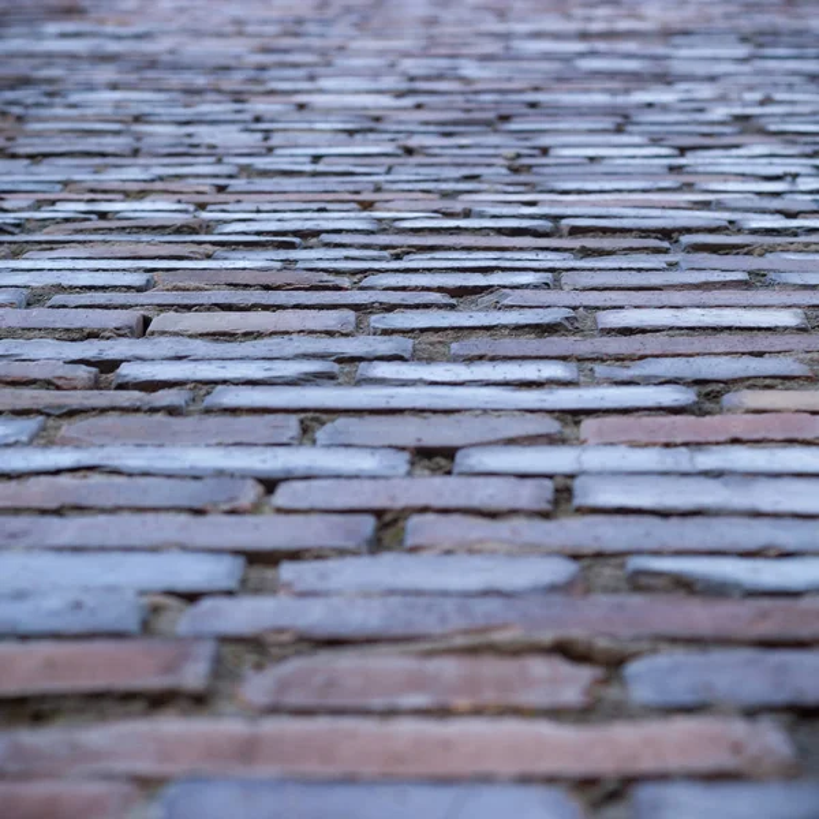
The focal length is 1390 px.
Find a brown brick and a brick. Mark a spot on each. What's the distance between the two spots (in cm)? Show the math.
Brown brick: pixel (418, 683), depth ≈ 44.7 cm
Brick: pixel (447, 397), depth ≈ 57.6 cm
Gap in the image plane ≈ 9.3 cm
Depth gap = 57.6 − 44.7 = 12.9 cm
Total distance = √(gap in the image plane² + depth gap²) = √(9.3² + 12.9²) = 15.9 cm
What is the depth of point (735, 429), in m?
0.553
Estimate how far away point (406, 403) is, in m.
0.573
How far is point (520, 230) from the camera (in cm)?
73.3
